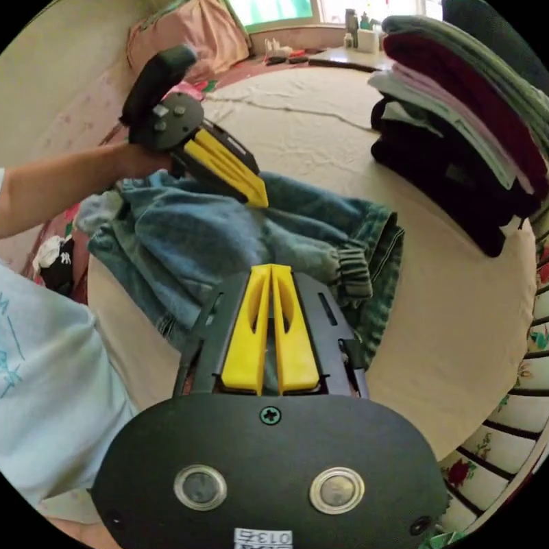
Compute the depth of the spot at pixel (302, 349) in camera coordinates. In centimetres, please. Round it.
Maybe 7 centimetres.
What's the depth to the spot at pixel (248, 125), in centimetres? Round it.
Roughly 42 centimetres from the viewpoint.
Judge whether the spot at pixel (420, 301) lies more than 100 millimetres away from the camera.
Yes
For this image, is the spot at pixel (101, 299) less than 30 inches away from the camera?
Yes
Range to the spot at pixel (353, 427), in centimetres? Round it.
About 4 centimetres from the camera.
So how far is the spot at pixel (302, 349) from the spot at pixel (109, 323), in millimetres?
Looks like 463 millimetres.
